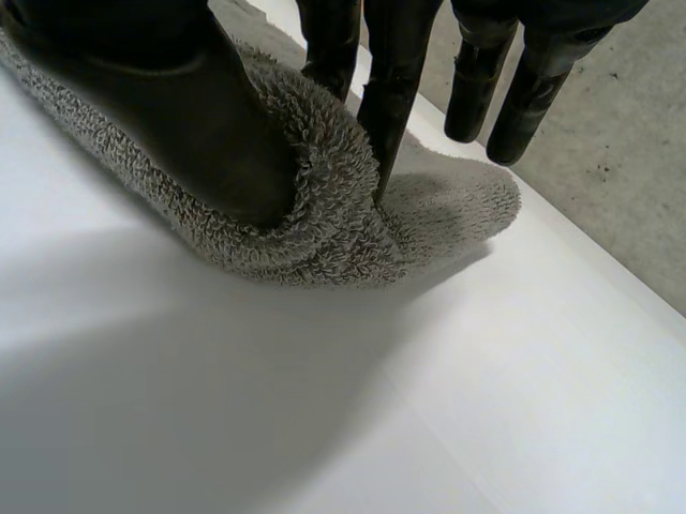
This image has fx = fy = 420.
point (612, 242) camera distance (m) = 0.56
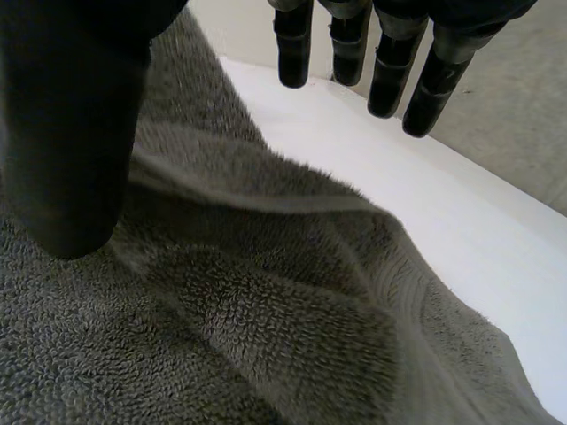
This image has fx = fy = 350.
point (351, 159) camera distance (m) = 0.45
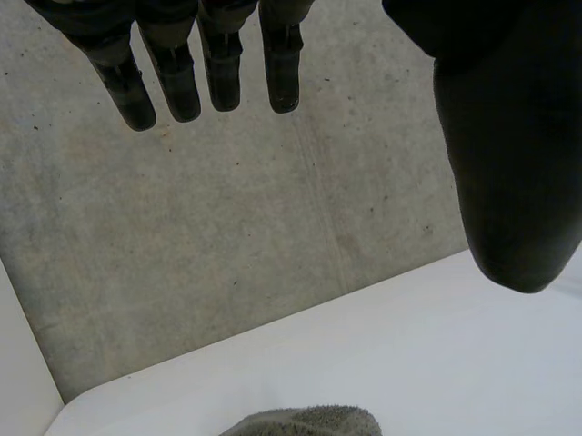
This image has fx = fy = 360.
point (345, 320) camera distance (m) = 0.64
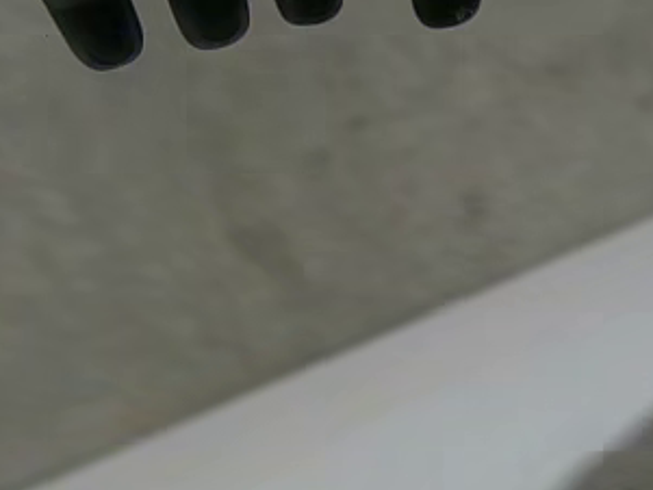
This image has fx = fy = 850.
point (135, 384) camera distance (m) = 0.64
